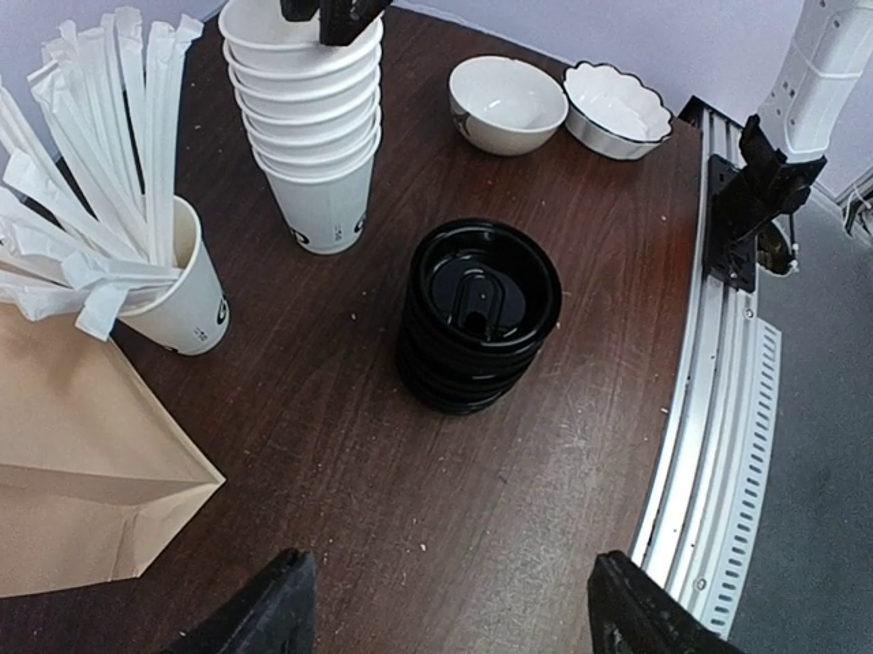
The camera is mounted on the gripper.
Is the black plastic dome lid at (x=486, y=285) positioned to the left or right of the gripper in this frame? right
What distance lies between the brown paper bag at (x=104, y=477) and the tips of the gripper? 163mm
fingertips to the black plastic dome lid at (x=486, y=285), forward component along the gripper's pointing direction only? 201mm
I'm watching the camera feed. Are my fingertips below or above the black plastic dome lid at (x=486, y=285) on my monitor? below
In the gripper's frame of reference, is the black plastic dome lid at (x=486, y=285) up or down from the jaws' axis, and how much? up 4mm
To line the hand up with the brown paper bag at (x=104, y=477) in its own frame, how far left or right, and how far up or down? left 151mm and down 31mm
